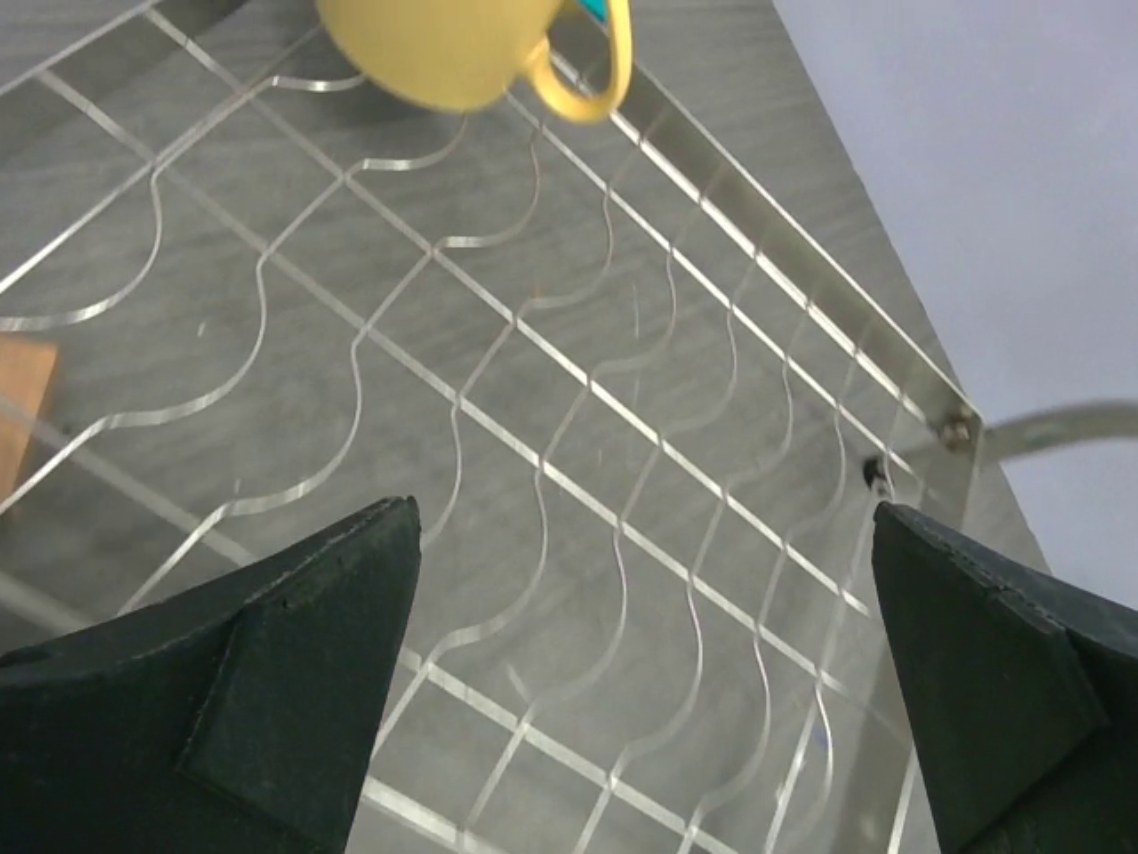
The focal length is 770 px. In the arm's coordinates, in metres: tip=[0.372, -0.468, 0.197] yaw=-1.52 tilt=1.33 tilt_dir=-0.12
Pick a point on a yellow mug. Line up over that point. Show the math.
Yellow mug: pixel (445, 52)
Where the gripper would land: (381, 635)
Gap right in the picture ≈ -0.030 m (measured in the arm's xy plane; from this camera angle, the point appears right of the landing spot)
Gap up in the picture ≈ 0.190 m
Picture right, in the arm's axes = (cos(yaw), sin(yaw)) = (cos(-1.52), sin(-1.52)) = (0.051, -0.999)
Picture up, in the arm's axes = (-sin(yaw), cos(yaw)) = (0.999, 0.051)
Move = gap right * picture right + gap up * picture up = -0.030 * (0.051, -0.999) + 0.190 * (0.999, 0.051) = (0.188, 0.040) m
Target = tip + move = (0.372, -0.468) + (0.188, 0.040) = (0.560, -0.428) m
Length of the move = sqrt(0.188^2 + 0.040^2) = 0.192 m
Lined up before moving (within 0.02 m)? 0.192 >= 0.02, so no
